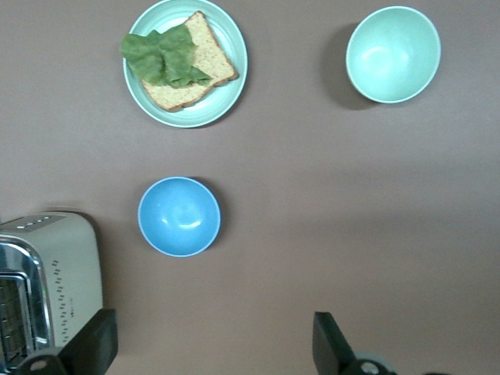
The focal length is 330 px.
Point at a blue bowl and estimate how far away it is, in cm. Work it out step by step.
Pixel: (179, 213)
Edge pixels: (138, 216), (219, 216)
Size in the image = 219 - 138 = 81 px
Physical size ≈ 13.4 cm
Distance from the camera = focal length * physical size / size in the image = 330 * 13.4 / 81 = 54.6 cm
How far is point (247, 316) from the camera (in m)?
0.627
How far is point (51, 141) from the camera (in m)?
0.584
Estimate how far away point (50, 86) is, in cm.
56.8
